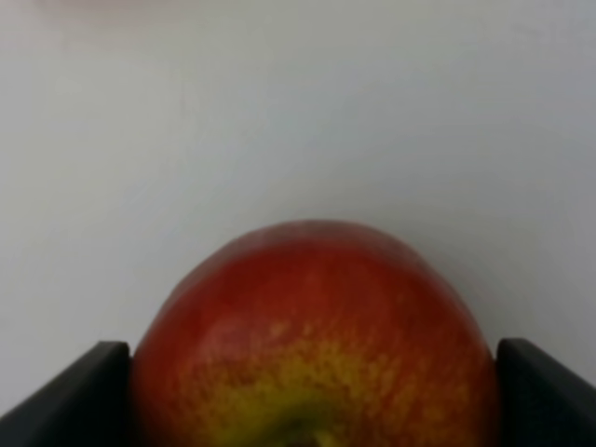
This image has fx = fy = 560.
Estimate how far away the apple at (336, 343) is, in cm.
10.6
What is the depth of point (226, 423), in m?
0.098
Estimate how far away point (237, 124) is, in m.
0.164
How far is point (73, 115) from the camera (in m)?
0.167
